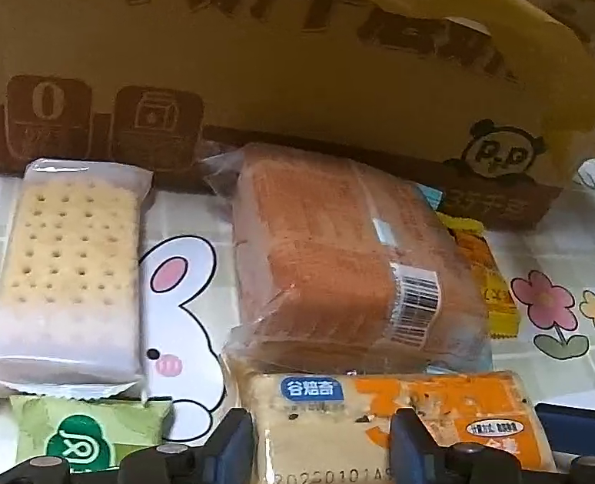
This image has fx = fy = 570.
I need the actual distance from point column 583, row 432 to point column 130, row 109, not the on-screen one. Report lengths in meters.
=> 0.210 m
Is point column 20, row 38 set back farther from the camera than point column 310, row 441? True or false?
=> true
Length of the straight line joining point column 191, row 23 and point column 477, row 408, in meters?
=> 0.163 m
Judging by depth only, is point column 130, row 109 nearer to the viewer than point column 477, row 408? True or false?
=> false
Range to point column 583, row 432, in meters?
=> 0.183 m
